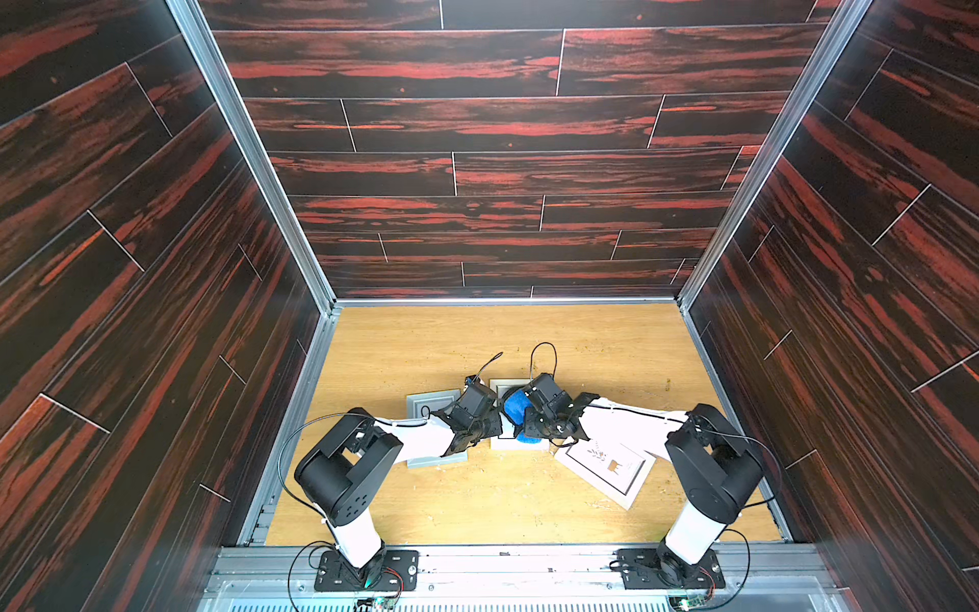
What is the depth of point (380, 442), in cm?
49.0
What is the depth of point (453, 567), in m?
0.77
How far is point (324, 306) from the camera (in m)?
1.24
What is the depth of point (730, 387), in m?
1.03
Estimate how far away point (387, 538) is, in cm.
79.9
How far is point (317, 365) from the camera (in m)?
1.10
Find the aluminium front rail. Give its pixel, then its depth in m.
(446, 577), 0.748 m
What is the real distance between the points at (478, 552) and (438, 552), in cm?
8.3
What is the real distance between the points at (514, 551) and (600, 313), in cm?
74.5
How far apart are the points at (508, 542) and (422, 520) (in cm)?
19.1
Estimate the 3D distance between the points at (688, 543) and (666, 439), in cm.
24.4
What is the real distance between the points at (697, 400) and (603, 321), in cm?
34.6
